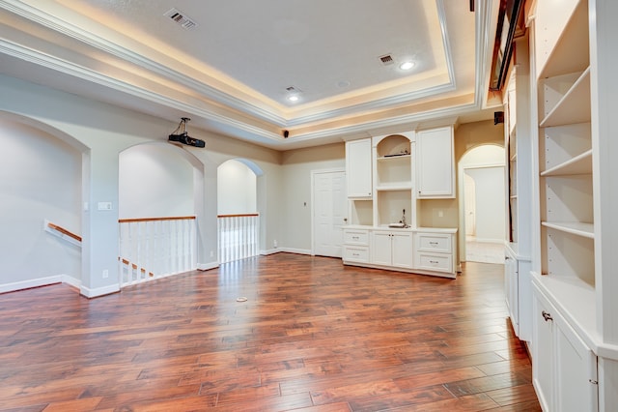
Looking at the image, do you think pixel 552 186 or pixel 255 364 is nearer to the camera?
pixel 552 186

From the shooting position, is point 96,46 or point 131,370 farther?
point 96,46

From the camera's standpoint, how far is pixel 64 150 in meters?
4.55

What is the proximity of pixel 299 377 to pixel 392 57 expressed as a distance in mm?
3795

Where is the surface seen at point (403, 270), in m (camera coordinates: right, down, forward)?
(1.75, 1.20, 5.05)

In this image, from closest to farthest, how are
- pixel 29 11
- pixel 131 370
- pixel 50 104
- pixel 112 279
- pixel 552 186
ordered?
pixel 552 186
pixel 131 370
pixel 29 11
pixel 50 104
pixel 112 279

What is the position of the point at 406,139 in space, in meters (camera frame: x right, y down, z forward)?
(1.96, -1.33, 5.46)

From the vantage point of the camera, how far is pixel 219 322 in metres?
2.94

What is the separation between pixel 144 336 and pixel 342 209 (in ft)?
15.1

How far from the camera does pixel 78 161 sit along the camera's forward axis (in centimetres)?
452

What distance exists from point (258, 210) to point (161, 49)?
4091 millimetres

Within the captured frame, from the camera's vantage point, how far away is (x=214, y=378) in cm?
200

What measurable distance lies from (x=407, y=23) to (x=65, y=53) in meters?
3.72

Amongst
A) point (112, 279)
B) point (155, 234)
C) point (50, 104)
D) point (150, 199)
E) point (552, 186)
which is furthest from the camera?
point (150, 199)

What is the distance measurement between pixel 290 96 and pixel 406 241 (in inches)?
133

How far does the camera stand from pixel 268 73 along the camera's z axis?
4008mm

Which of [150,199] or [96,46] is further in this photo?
[150,199]

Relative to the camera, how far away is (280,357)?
2271mm

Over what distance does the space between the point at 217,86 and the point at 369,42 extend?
240cm

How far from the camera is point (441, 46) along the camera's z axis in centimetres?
340

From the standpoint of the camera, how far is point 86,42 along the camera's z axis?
2871mm

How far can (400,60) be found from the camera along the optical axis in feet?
12.1

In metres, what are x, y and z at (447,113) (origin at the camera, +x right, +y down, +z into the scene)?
(2.29, -1.52, 4.48)
